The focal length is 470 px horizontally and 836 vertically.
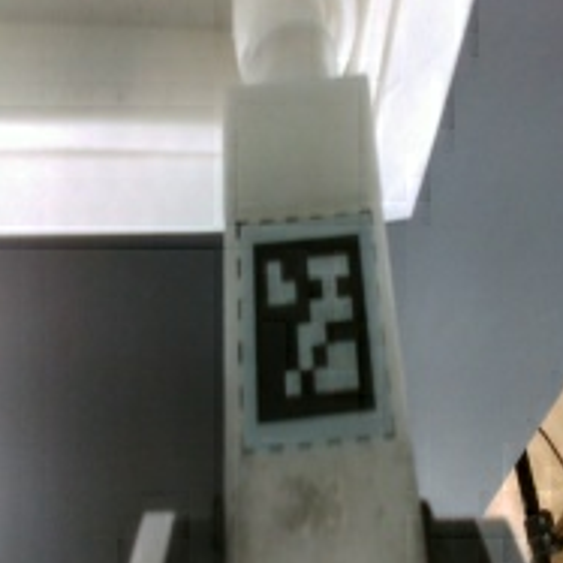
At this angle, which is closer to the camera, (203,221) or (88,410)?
(203,221)

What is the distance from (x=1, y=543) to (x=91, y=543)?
0.199ft

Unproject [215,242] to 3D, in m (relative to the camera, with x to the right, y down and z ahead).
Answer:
(-0.030, -0.010, 0.214)

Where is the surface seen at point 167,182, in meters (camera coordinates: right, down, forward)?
(-0.037, -0.018, 0.154)

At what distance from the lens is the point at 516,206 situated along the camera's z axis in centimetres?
22.1

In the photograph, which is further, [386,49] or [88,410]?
[88,410]

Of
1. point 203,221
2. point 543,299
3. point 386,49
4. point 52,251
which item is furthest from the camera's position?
point 543,299

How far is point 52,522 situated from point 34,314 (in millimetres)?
146

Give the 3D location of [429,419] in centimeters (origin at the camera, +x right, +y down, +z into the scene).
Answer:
(9.8, 5.2, 31.5)

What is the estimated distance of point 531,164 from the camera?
209 millimetres

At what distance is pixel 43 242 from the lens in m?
0.20

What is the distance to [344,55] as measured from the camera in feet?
0.45

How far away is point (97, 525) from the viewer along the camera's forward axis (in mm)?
347

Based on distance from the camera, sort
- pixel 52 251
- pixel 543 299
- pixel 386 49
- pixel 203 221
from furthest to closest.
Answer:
pixel 543 299 → pixel 52 251 → pixel 203 221 → pixel 386 49

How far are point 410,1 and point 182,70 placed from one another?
0.223ft

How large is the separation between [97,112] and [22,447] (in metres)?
0.19

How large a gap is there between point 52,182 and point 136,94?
33 millimetres

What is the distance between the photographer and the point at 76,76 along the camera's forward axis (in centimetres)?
14.4

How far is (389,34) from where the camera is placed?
0.446 ft

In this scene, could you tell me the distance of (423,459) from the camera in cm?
34.3

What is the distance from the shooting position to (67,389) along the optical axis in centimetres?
25.9

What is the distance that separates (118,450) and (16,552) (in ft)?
0.41

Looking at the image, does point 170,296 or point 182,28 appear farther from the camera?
point 170,296
